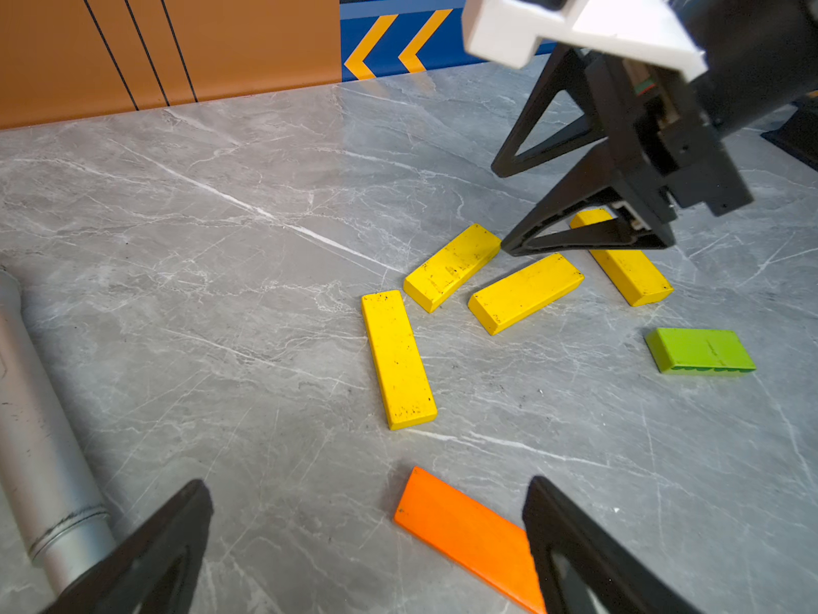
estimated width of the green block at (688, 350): 1.3 inches
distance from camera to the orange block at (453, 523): 7.1 inches
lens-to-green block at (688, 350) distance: 9.5 inches
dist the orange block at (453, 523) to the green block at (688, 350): 8.1 inches
